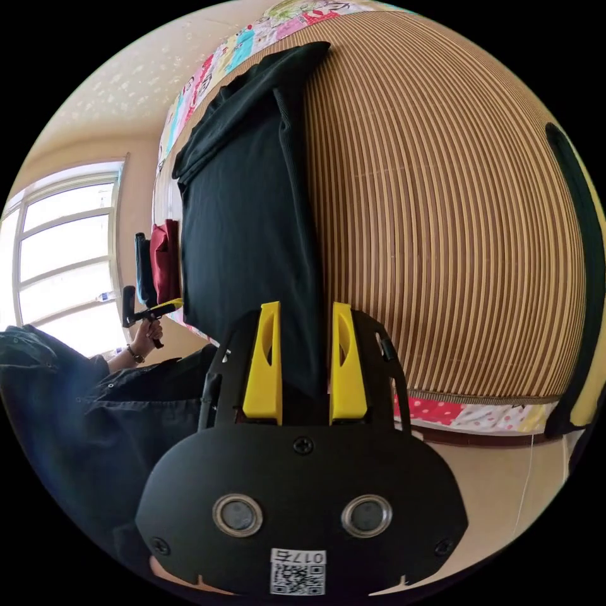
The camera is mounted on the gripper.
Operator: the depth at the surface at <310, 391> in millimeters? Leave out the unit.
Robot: 310
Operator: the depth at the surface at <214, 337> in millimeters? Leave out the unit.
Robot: 567
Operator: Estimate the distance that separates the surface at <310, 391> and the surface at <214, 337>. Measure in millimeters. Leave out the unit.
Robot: 411
